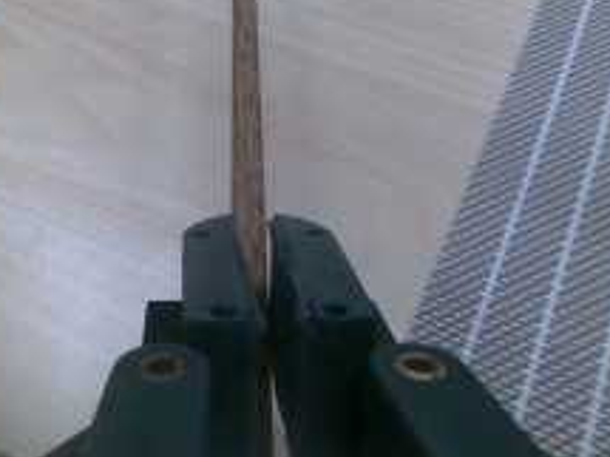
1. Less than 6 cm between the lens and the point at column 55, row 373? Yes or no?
no
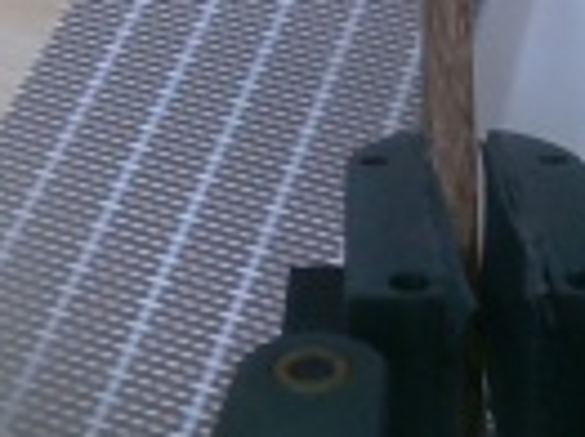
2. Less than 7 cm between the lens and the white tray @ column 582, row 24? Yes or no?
no
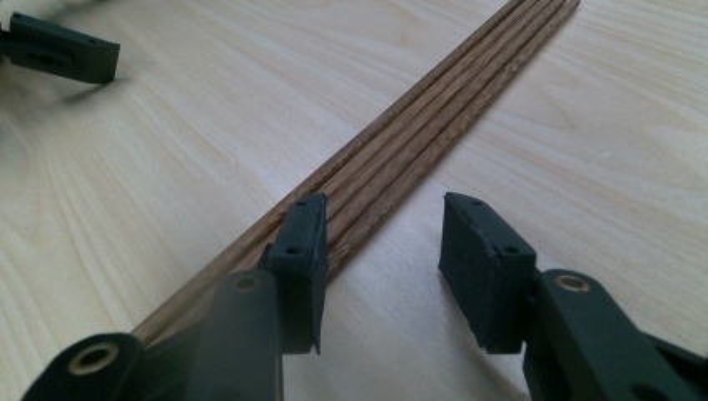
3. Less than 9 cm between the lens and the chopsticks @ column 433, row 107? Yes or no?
no
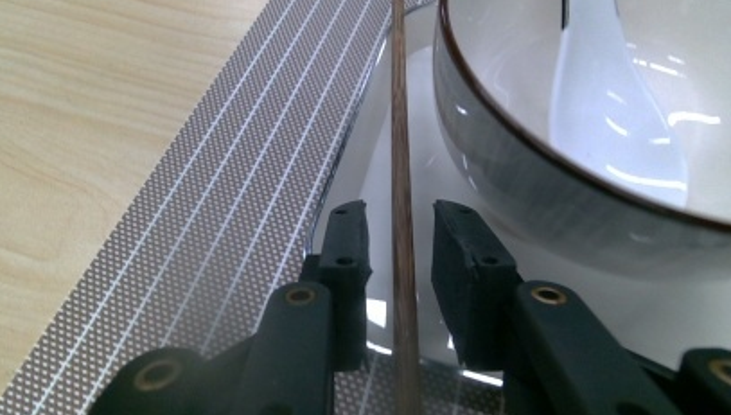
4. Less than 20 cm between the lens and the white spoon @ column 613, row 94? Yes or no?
yes
